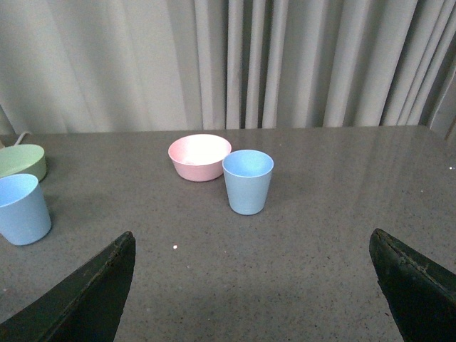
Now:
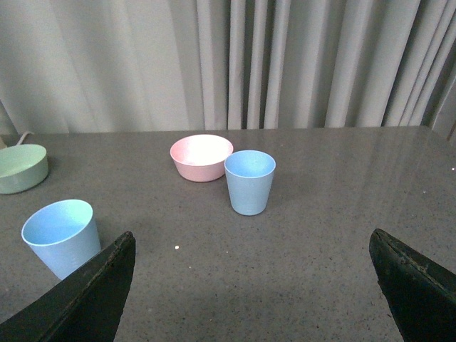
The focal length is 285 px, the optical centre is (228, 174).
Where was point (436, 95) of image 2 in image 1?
[434, 94]
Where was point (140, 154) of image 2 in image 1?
[138, 154]
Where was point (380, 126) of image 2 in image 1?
[378, 125]
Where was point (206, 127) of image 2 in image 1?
[205, 127]
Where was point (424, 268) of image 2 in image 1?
on the gripper
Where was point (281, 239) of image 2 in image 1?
[279, 239]
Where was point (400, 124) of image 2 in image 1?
[398, 123]
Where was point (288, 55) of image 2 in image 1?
[286, 55]
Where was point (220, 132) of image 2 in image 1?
[218, 131]
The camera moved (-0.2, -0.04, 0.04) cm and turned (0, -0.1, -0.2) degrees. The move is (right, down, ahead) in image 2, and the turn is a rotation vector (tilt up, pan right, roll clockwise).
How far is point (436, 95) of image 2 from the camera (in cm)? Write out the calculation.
Match in image 1: (434, 94)
Lens distortion: small
With the camera's turn undone = (434, 94) rotated by (0, 0.1, 0.2) degrees = (435, 95)
Disparity in x = 435 - 436 = -1 px, too small to triangulate
Depth ≈ 67.2 cm
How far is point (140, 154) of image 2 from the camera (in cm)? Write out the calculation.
Match in image 1: (138, 154)
Lens distortion: small
With the camera's turn undone = (138, 154) rotated by (0, 0.1, 0.2) degrees = (139, 154)
Disparity in x = 139 - 140 = -1 px, too small to triangulate
Depth ≈ 62.2 cm
